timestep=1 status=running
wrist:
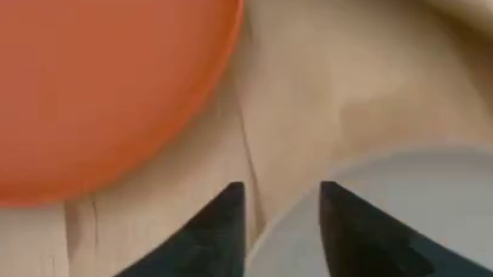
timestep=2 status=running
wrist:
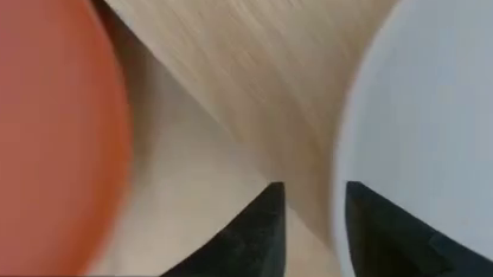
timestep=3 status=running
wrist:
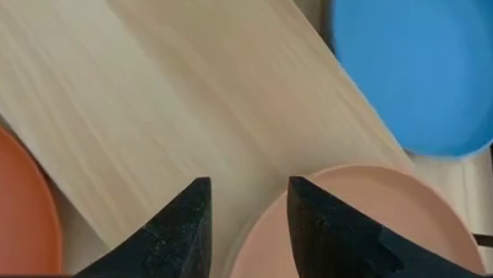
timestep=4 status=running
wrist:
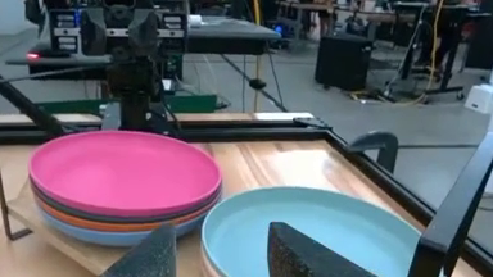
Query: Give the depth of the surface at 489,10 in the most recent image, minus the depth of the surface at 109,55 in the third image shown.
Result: 435.2cm
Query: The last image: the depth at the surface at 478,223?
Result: 233.5cm
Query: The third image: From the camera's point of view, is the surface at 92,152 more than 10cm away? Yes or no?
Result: Yes
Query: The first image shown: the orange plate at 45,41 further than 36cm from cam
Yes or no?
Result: No
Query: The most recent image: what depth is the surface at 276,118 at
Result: 94.3cm
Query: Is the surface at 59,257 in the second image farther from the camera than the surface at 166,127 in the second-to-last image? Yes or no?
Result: No
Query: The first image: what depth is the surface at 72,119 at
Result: 19.4cm
